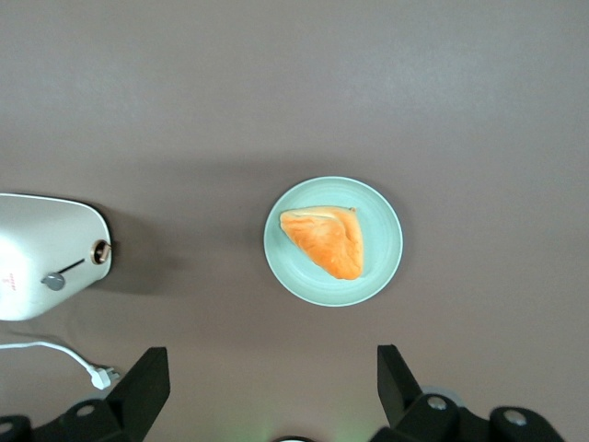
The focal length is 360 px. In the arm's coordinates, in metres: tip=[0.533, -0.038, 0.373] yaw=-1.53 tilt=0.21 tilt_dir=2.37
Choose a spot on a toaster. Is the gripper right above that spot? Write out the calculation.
Toaster: pixel (37, 238)
Spot straight below the gripper: (332, 188)
Offset right in the image ≈ -0.369 m
Offset up in the image ≈ -0.041 m
Image right, in the arm's axes = (cos(yaw), sin(yaw)) = (cos(-1.53), sin(-1.53)) = (0.041, -0.999)
Image up, in the arm's axes = (-sin(yaw), cos(yaw)) = (0.999, 0.041)
Move = offset right × image right + offset up × image up = -0.369 × (0.041, -0.999) + (-0.041) × (0.999, 0.041) = (-0.056, 0.367) m
Goal = tip + move = (0.533, -0.038) + (-0.056, 0.367) = (0.477, 0.329) m
Distance to move = √((-0.056)² + 0.367²) = 0.371 m
Lined up (within 0.02 m)? 0.371 ≥ 0.02, so no
